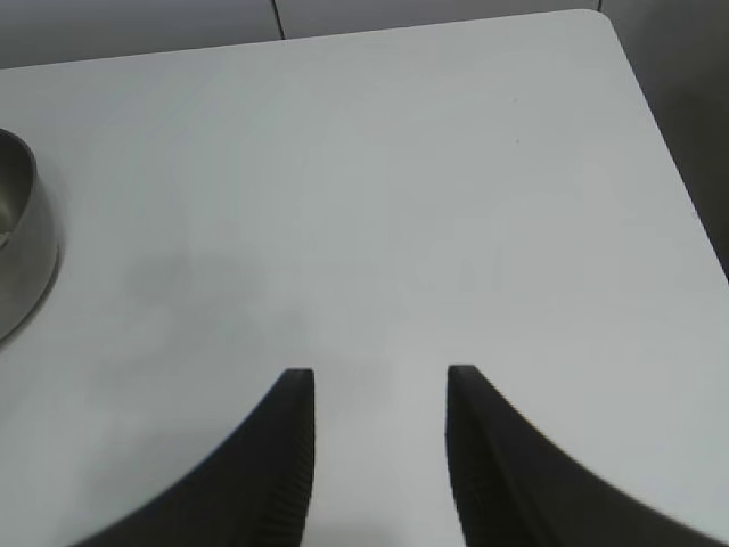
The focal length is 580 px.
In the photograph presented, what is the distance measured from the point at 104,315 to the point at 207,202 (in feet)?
0.363

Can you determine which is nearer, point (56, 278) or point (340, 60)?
point (56, 278)

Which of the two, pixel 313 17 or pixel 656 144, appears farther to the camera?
pixel 313 17

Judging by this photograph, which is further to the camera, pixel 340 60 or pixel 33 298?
pixel 340 60

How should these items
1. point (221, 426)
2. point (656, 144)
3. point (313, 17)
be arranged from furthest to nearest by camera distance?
point (313, 17) → point (656, 144) → point (221, 426)

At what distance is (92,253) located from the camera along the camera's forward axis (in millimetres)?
410

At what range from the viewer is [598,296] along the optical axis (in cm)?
35.8

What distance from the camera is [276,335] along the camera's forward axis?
0.356m

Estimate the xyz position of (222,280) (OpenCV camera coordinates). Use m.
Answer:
(-0.096, 0.013, 0.387)

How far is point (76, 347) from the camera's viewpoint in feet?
1.184

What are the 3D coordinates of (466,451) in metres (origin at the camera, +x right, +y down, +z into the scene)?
(0.017, 0.033, 0.101)

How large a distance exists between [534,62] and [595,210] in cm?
18.7

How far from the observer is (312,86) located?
0.526 metres

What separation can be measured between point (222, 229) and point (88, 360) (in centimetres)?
12.2

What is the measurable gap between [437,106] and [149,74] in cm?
27.7

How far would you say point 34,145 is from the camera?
1.626 ft

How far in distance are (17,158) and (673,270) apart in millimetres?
434

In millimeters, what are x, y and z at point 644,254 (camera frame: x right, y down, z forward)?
(176, -4, 376)

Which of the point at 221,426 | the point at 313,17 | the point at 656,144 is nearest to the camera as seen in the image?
the point at 221,426

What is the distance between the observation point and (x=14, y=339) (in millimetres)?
368

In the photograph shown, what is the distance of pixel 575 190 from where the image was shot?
0.416 metres

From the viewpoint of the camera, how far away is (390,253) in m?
0.391

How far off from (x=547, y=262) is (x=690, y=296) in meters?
0.084
